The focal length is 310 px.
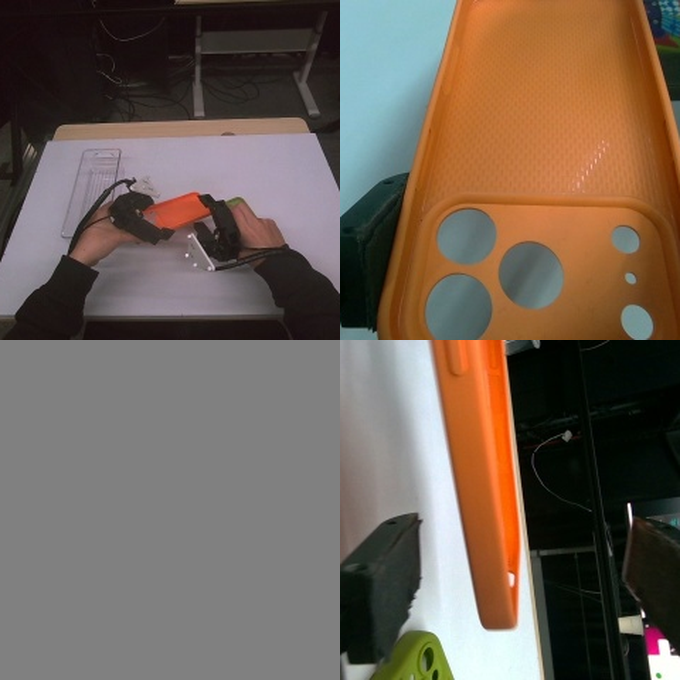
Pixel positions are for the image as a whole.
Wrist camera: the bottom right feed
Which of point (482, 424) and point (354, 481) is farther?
point (354, 481)

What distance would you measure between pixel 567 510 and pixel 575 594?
0.495 m

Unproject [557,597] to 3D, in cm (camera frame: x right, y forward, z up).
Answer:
(26.7, 176.6, -49.5)

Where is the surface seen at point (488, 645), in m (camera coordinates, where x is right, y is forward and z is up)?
(-0.021, 0.290, -0.128)

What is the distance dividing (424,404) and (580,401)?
42.32 inches

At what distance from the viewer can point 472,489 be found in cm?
8.6

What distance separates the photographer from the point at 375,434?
175 mm

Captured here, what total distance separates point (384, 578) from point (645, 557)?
0.236ft

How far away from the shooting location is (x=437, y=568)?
0.222 meters

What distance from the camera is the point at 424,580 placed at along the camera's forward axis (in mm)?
205

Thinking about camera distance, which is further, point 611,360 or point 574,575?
point 574,575

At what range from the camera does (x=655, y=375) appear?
1.213 m

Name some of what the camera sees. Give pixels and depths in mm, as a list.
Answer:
- case [488, 482]: 85 mm

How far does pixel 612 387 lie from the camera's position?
1.254 metres

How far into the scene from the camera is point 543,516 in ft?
5.284

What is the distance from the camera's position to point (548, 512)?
160.0 cm

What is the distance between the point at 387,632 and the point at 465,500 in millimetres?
39

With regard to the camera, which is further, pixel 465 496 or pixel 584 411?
pixel 584 411
